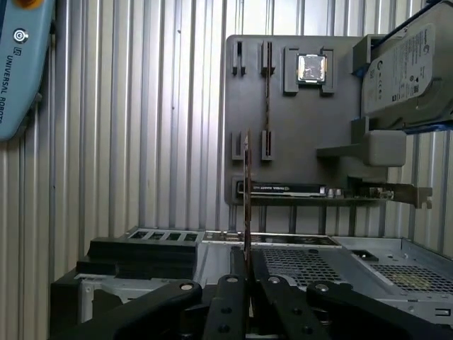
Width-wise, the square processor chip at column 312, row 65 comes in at 3.4 centimetres.
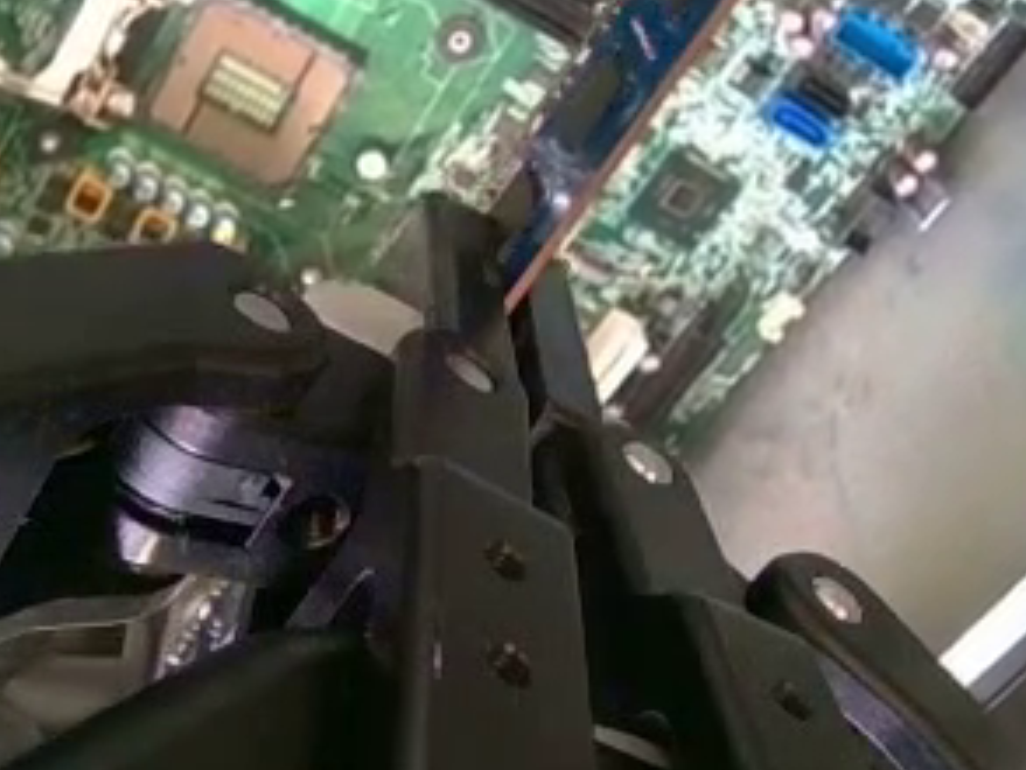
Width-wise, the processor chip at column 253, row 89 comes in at 4.1 centimetres.
